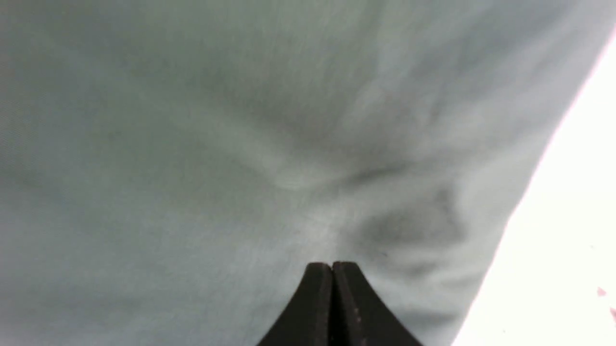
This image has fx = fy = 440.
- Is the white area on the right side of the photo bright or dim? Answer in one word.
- Bright
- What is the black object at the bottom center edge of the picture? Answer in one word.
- Gripper
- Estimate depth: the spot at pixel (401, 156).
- The z-distance from the camera to the spot at pixel (401, 156) is 0.157m.
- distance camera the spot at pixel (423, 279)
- From the viewpoint of this photo, the spot at pixel (423, 279) is 0.161m away.
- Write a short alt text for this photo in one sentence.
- A dark gripper points at a wrinkled grey-green cloth lying on a white surface.
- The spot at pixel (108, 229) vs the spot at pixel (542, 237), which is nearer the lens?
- Of the two, the spot at pixel (108, 229) and the spot at pixel (542, 237), the one nearest the camera is the spot at pixel (542, 237).
